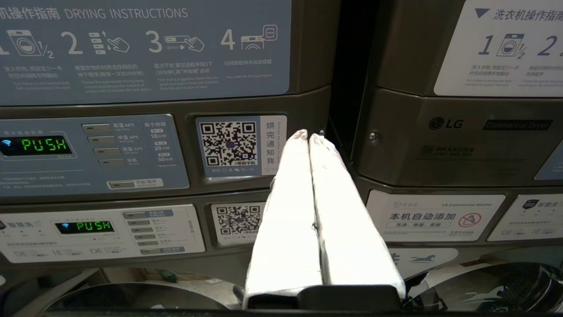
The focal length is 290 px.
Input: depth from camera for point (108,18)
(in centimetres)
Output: 23.7 centimetres
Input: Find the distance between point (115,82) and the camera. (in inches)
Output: 10.6 inches
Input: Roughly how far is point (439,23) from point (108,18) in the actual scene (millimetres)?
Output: 290 millimetres
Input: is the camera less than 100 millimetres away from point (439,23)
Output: no
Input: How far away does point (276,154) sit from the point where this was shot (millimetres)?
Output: 349 millimetres
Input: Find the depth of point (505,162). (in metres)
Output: 0.362 metres
